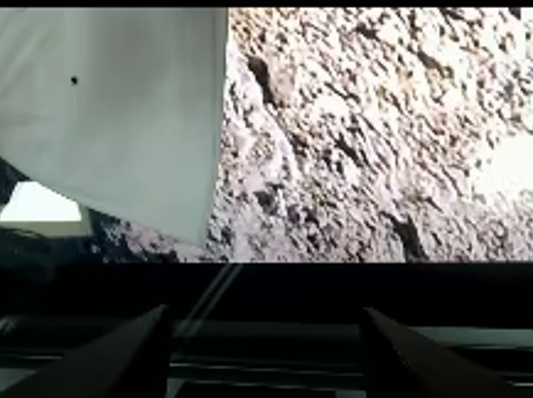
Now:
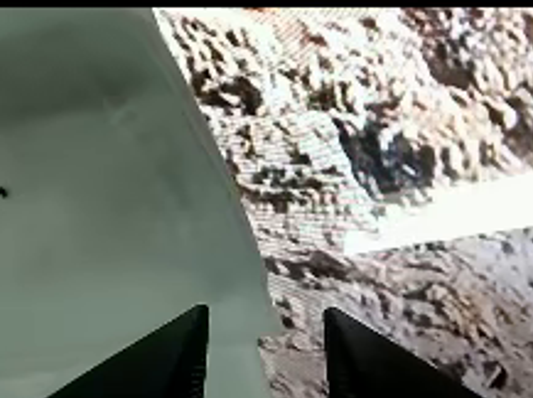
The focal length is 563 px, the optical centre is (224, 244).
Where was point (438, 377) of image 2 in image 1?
on the gripper
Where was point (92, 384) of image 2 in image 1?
on the gripper
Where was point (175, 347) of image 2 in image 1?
on the gripper
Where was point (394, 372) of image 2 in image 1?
on the gripper
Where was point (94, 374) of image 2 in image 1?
on the gripper
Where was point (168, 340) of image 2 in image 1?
on the gripper
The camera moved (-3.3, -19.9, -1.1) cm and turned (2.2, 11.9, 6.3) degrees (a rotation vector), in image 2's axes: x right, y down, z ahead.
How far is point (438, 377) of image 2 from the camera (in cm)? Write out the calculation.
Same point in image 1: it moves with the camera, so can't triangulate
Estimated depth ≈ 12.2 cm
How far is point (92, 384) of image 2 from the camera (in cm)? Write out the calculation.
Same point in image 1: it moves with the camera, so can't triangulate
Estimated depth ≈ 11.6 cm
